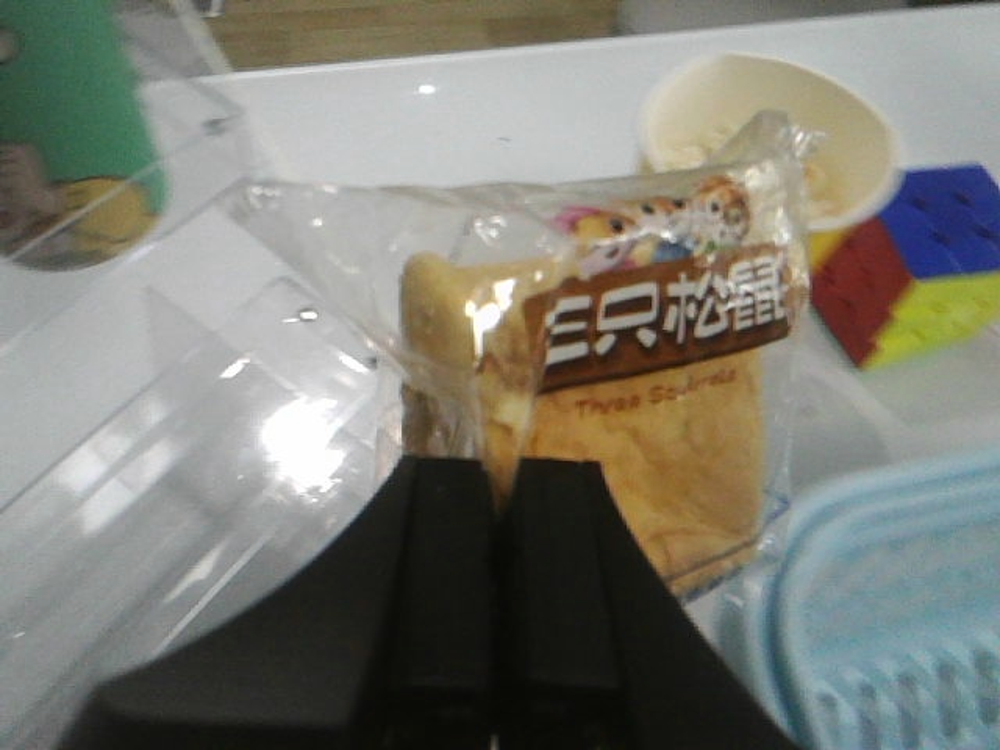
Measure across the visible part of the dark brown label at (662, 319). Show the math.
Actual size ≈ 1.8 cm
Edge pixels: (652, 265), (671, 366)
Size in pixels = √((671 − 652)² + (366 − 265)²) = 103 px
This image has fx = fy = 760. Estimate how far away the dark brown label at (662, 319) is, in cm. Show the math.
Distance = focal length × actual size ÷ size in pixels = 760 × 1.8 ÷ 103 = 13.3 cm
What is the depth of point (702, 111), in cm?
39.2
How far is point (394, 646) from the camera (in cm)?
7.6
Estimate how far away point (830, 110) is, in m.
0.388
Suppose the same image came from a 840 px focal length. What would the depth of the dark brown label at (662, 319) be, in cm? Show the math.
Distance = focal length × actual size ÷ size in pixels = 840 × 1.8 ÷ 103 = 14.7 cm
